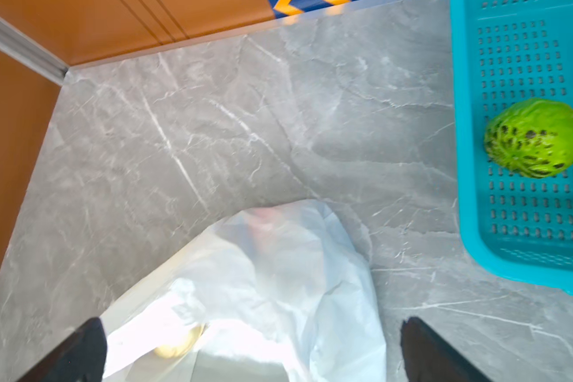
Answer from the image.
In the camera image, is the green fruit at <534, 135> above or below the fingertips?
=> above
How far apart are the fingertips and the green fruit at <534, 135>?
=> about 331 mm
